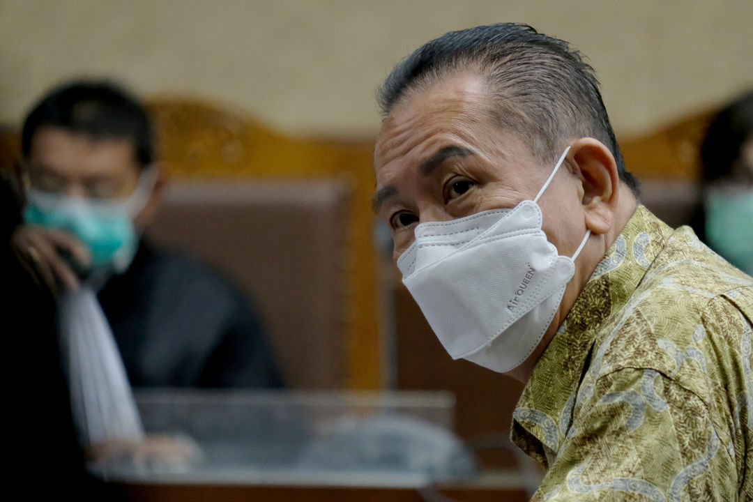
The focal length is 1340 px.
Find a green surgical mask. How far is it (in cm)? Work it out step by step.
Location: (94, 222)
Edges: (25, 208), (134, 233)
Size in the image = √((134 - 25)² + (233 - 208)²) = 112 px
Real size ≈ 15.4 cm
Depth = focal length · real size / size in the image = 1340 · 15.4 / 112 = 184.2 cm
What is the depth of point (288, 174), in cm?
199.0
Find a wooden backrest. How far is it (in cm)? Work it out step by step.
Location: (335, 219)
Edges: (199, 100), (379, 382)
Size in the image = √((379 - 199)² + (382 - 100)²) = 335 px
Real size ≈ 49.5 cm
Depth = focal length · real size / size in the image = 1340 · 49.5 / 335 = 198.0 cm
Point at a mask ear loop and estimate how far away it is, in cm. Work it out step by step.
Location: (545, 188)
Edges: (560, 155), (580, 253)
Size in the image = √((580 - 560)² + (253 - 155)²) = 100 px
Real size ≈ 7.3 cm
Depth = focal length · real size / size in the image = 1340 · 7.3 / 100 = 97.8 cm
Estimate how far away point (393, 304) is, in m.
1.910
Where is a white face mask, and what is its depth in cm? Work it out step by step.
Location: (488, 282)
Edges: (443, 343), (567, 149)
Size in the image = √((567 - 443)² + (343 - 149)²) = 230 px
Real size ≈ 17.0 cm
Depth = focal length · real size / size in the image = 1340 · 17.0 / 230 = 99.0 cm
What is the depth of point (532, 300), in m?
0.981
